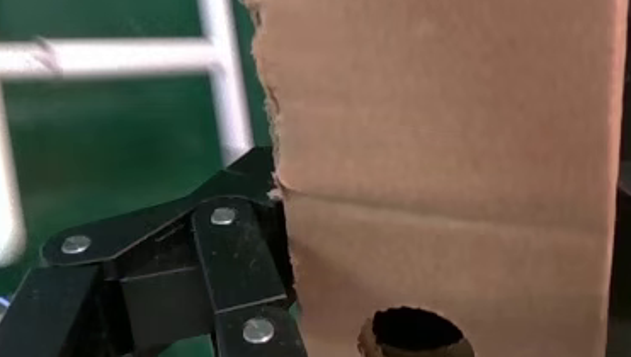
1. In this image, is the spot at (461, 169) over 20 cm away from the camera? Answer yes or no.
No
2. Could you work out the distance between the small box at (432, 31) and the spot at (461, 169)?
Straight line: 2.3 cm.
3. Tell me the distance from the camera to the small box at (432, 31).
Looks like 10.4 cm.
4. Of the spot at (272, 351) and the spot at (392, 264), which one is farther from the camera?
The more distant is the spot at (392, 264).
5. From where this photo was taken, how far away is the spot at (235, 215)?
About 12.7 cm from the camera.
6. From the viewpoint of this shot, is the spot at (427, 82) under 20 cm away? Answer yes or no.
Yes
7. How far away from the viewer does the spot at (519, 167) sit?
Estimated at 11.1 cm.
